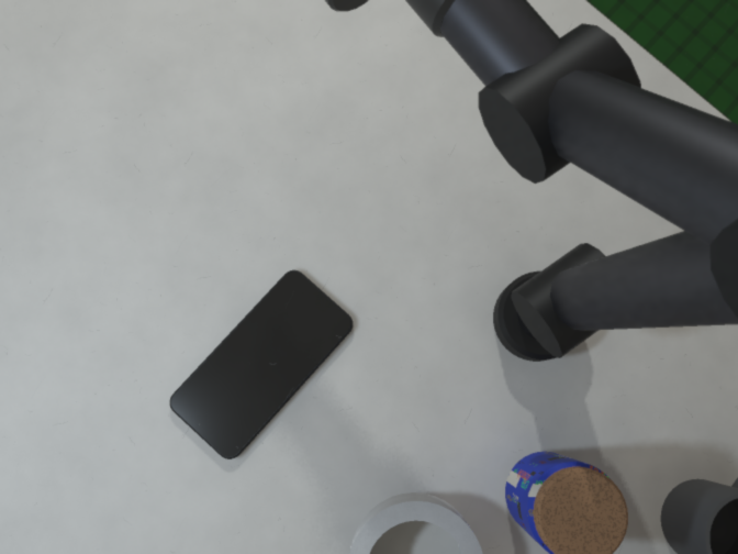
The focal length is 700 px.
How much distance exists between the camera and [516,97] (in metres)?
0.327

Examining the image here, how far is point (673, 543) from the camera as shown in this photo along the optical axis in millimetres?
553

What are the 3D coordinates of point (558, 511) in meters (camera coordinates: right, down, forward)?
(0.126, 0.156, 0.461)

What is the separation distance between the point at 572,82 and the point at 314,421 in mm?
373

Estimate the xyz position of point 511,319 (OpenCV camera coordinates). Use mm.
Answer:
(116, 34, 568)

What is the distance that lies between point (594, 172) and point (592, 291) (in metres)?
0.095

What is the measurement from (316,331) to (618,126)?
0.365m

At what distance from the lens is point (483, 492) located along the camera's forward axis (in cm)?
58.0

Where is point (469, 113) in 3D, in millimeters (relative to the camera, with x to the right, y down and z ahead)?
(91, -148, 635)

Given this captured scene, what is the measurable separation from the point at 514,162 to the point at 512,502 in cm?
29.4

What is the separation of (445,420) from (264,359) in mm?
160

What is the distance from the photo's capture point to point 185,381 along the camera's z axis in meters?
0.594

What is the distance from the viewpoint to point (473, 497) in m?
0.579

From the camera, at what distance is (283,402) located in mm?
589

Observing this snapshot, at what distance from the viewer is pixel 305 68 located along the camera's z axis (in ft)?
2.119

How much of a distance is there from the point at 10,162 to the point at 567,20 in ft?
1.698

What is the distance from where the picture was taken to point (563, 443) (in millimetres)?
584

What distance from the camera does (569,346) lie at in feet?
1.521
